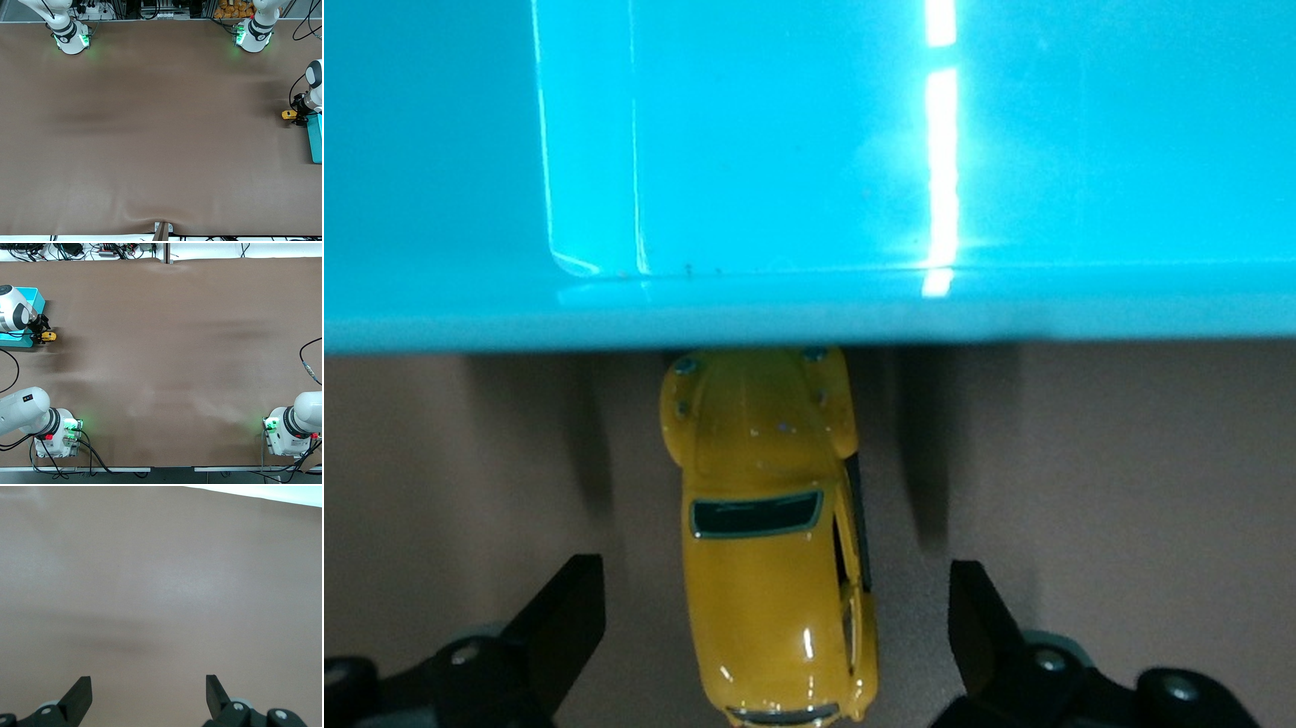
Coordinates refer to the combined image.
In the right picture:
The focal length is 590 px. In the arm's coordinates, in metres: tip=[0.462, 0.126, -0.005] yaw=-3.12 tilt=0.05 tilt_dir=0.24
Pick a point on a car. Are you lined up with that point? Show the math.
Car: at (774, 560)
Spot straight below the gripper: (777, 592)
Offset right in the picture ≈ 0.004 m
Offset up in the picture ≈ 0.024 m
Picture right, in the arm's axes = (cos(yaw), sin(yaw)) = (cos(-3.12), sin(-3.12)) = (-1.000, -0.022)
Picture up, in the arm's axes = (-sin(yaw), cos(yaw)) = (0.022, -1.000)
Move = offset right * picture right + offset up * picture up = 0.004 * (-1.000, -0.022) + 0.024 * (0.022, -1.000) = (-0.003, -0.024) m
Target = tip + move = (0.462, 0.126) + (-0.003, -0.024) = (0.459, 0.102) m
Distance to move = sqrt((-0.003)^2 + (-0.024)^2) = 0.024 m
Lined up (within 0.02 m)? 0.024 >= 0.02, so no
